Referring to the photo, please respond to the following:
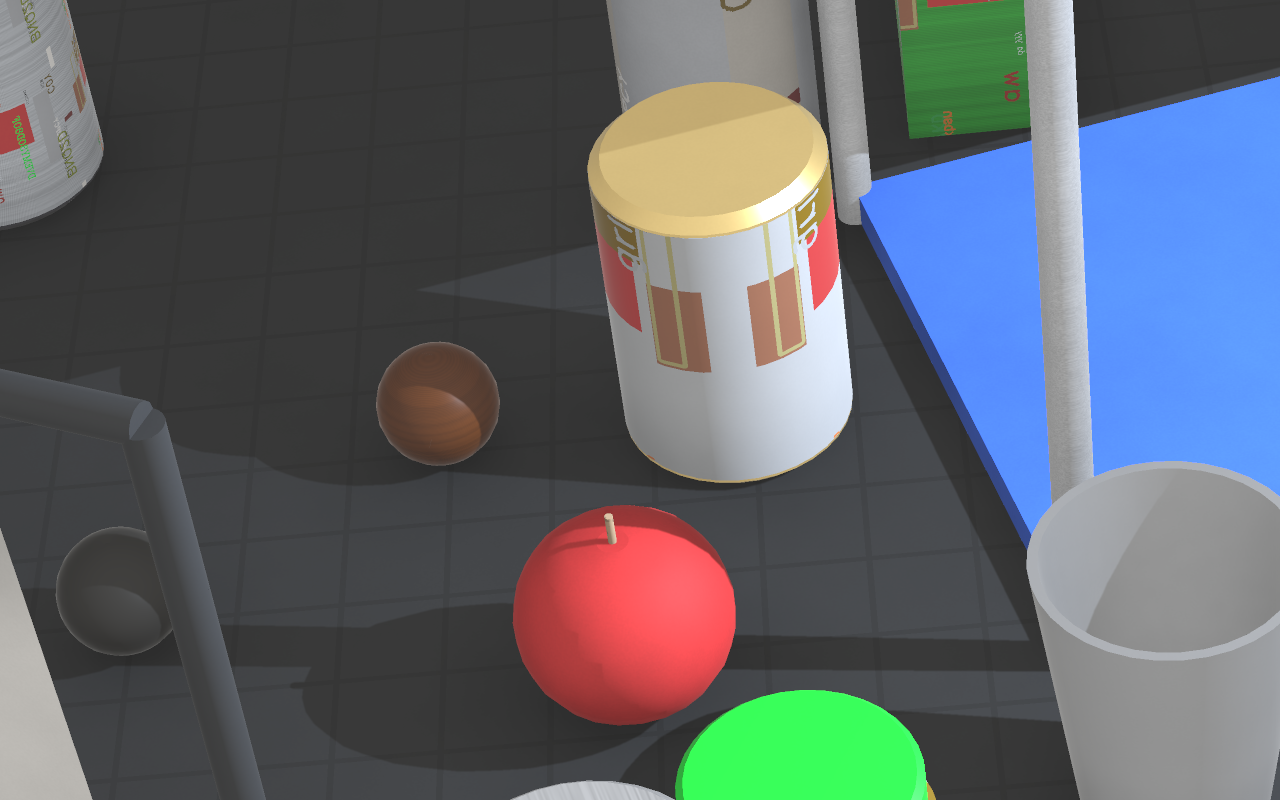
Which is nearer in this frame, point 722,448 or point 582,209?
point 722,448

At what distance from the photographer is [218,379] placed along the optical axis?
1276mm

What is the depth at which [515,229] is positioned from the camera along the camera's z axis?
1318 mm

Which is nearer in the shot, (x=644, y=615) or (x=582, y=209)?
(x=644, y=615)

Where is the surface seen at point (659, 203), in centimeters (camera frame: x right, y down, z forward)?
(0.6, -5.9, 114.4)

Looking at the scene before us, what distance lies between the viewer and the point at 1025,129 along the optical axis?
132.7 cm

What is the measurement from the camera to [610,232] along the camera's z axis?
115.7 centimetres

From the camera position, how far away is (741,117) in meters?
1.171

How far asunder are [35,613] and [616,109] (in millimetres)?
297

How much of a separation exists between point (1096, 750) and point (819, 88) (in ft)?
1.247

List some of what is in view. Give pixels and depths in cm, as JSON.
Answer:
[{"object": "ball", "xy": [437, 403], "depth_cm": 120.4}]

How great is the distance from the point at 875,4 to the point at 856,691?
345 mm

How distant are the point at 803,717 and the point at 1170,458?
26.1 cm

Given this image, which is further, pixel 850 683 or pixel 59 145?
pixel 59 145

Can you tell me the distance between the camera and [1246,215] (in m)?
1.261

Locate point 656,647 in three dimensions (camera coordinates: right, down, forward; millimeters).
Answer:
(5, 71, 1098)

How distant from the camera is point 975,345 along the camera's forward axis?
1228 millimetres

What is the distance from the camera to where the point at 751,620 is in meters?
1.164
